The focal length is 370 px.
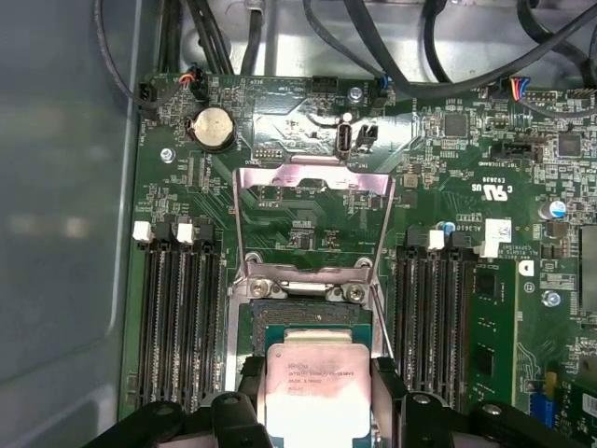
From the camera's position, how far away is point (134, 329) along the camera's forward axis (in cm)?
18.2

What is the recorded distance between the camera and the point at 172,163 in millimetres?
189

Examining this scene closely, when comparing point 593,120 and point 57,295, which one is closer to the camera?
point 57,295

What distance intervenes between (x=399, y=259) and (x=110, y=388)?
0.505ft

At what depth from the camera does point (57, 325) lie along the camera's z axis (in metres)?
0.138

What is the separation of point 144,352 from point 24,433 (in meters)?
0.059

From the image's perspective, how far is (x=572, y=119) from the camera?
186 millimetres

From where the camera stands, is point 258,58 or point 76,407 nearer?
point 76,407

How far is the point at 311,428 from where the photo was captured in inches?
6.02

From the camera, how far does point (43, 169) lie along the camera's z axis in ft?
0.414

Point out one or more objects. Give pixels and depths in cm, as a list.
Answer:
- cpu cover [312,180]: 18.6 cm
- coin battery [213,126]: 18.4 cm

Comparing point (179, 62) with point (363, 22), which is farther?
point (179, 62)

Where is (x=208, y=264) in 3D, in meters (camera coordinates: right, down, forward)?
(-0.043, 0.018, 0.183)

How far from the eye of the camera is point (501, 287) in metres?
0.155

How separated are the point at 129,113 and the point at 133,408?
145mm

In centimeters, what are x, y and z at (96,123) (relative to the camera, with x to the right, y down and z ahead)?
(-8.5, -4.5, 15.7)

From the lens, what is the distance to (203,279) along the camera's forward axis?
18.2 centimetres

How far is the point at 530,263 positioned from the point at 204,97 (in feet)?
0.601
